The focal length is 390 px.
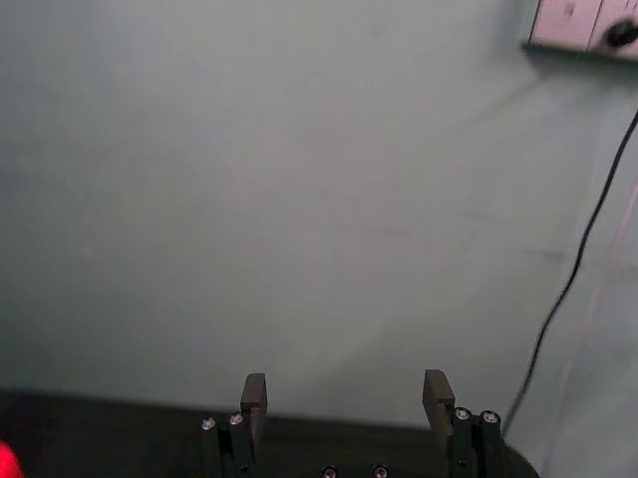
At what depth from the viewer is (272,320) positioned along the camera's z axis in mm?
711

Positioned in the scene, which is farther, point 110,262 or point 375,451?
point 110,262

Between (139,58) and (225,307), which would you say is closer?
(139,58)

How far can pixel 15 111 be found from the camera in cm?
58.7

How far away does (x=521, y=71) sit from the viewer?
0.598m

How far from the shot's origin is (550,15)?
21.66 inches

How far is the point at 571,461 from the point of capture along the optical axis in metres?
0.862

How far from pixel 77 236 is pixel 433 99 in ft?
2.035

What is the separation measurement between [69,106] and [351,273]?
0.517 meters

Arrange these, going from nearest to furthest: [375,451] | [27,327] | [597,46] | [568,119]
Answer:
[375,451]
[597,46]
[568,119]
[27,327]

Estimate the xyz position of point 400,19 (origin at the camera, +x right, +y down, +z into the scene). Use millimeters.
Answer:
(120, -323, 569)

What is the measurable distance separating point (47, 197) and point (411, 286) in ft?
2.055

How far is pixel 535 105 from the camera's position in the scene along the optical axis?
61.4 centimetres

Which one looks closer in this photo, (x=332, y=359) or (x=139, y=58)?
(x=139, y=58)

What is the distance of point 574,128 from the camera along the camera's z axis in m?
0.625

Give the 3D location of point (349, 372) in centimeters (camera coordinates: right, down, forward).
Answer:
(5.9, 25.5, 75.0)

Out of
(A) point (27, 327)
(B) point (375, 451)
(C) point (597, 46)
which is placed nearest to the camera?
(B) point (375, 451)

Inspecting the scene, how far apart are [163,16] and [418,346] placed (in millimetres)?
685

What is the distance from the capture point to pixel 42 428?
35.4 centimetres

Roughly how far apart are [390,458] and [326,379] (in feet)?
1.241

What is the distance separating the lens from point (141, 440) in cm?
35.6

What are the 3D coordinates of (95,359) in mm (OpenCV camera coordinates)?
(-415, 224, 725)

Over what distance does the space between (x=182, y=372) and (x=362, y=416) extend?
362mm
